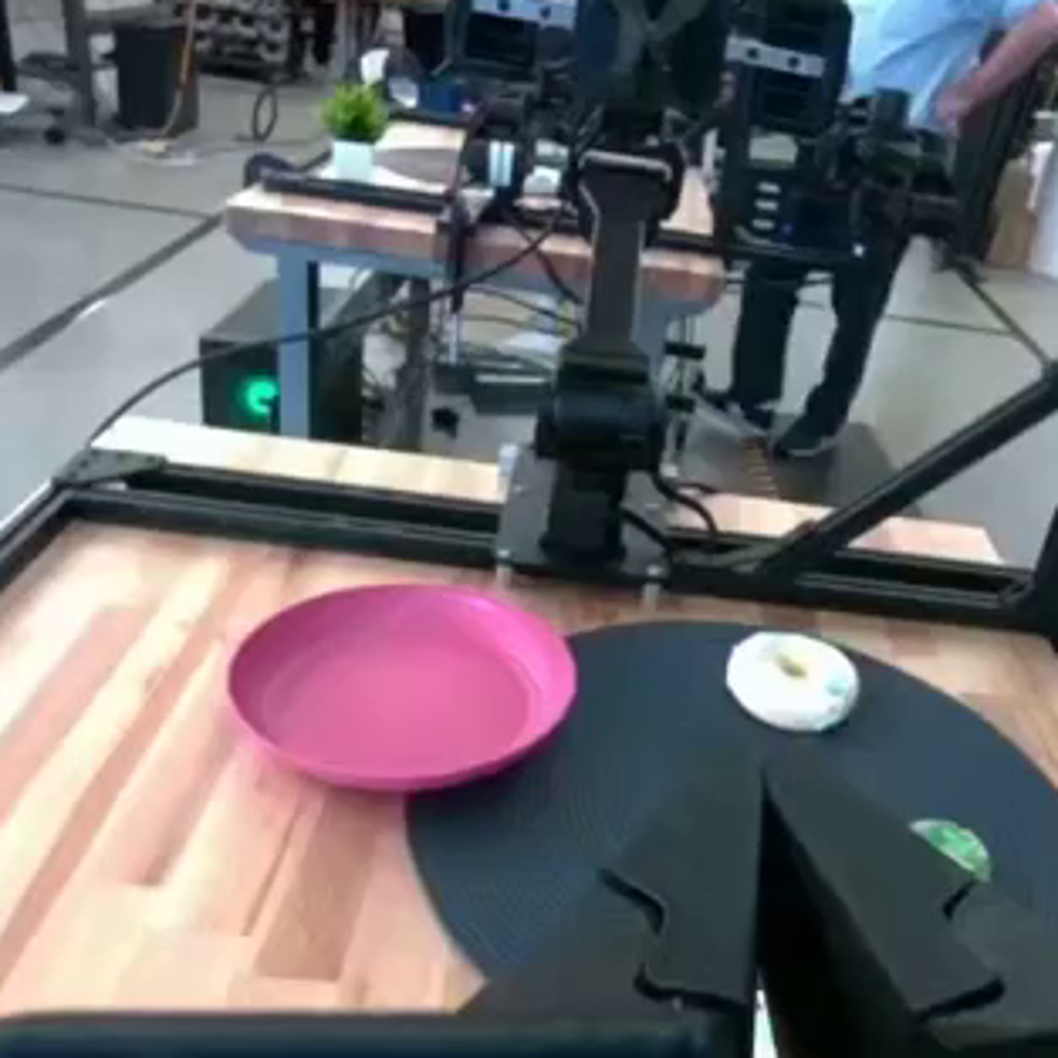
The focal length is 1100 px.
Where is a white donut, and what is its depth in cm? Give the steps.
Location: (789, 677)
Edge pixels: (728, 682), (856, 682)
Size in pixels = 856 - 728 = 128 px
True size ~ 8.2 cm
Distance = focal length * true size / size in pixels = 1100 * 8.2 / 128 = 70.5 cm
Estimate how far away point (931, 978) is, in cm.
6.2
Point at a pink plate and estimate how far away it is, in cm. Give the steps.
Location: (400, 681)
Edge pixels: (231, 689), (576, 689)
Size in pixels = 576 - 231 = 345 px
True size ~ 19.6 cm
Distance = focal length * true size / size in pixels = 1100 * 19.6 / 345 = 62.5 cm
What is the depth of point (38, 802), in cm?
54.0
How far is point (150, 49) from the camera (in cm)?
494.3
